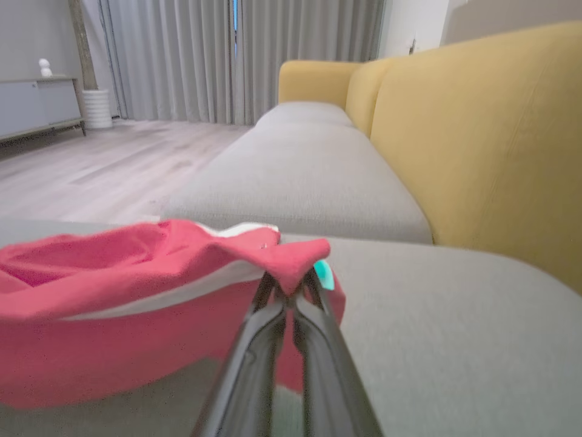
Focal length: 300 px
* **farther from camera (the surface at column 45, row 80 vs the surface at column 163, row 96):** the surface at column 163, row 96
* **the surface at column 156, row 161 depth (from camera):** 2.07 m
* **the surface at column 358, row 177 range from camera:** 0.73 m
* **the surface at column 174, row 215 camera distance:** 0.59 m
